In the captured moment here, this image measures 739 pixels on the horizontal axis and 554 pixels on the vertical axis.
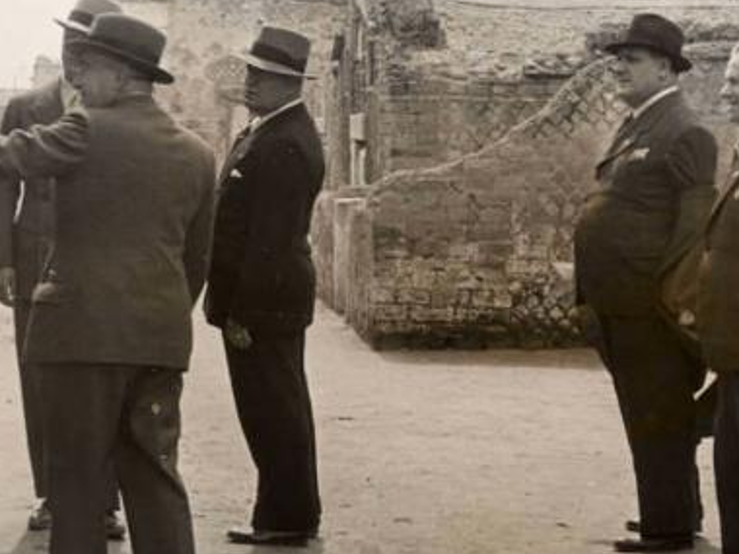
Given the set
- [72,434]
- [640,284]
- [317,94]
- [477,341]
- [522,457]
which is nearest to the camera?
[72,434]

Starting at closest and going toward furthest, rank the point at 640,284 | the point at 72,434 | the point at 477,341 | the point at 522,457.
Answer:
the point at 72,434, the point at 640,284, the point at 522,457, the point at 477,341

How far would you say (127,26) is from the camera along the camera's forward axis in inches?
224

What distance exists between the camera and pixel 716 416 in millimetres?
6725

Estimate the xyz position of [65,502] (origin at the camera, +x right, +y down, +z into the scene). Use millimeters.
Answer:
(-903, 670, 5679)

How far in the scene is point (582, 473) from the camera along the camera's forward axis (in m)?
9.11

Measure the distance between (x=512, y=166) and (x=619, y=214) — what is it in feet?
22.0

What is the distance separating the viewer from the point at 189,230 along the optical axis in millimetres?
6118

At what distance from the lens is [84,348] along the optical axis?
18.4 feet

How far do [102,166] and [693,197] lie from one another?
8.21 ft

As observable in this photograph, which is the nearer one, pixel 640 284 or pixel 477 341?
pixel 640 284

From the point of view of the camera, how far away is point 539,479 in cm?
892

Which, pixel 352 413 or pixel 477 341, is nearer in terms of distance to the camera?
pixel 352 413

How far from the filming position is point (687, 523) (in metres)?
7.38

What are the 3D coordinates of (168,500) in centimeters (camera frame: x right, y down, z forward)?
(-60, 67, 571)

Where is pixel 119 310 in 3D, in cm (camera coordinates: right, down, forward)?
(-73, 10, 563)

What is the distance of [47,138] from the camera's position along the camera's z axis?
217 inches

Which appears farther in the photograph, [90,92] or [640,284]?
[640,284]

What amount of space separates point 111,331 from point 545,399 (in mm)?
6267

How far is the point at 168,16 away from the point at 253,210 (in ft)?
81.6

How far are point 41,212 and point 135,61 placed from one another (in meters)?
1.76

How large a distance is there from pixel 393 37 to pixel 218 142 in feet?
49.8

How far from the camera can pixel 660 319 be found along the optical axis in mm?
7272
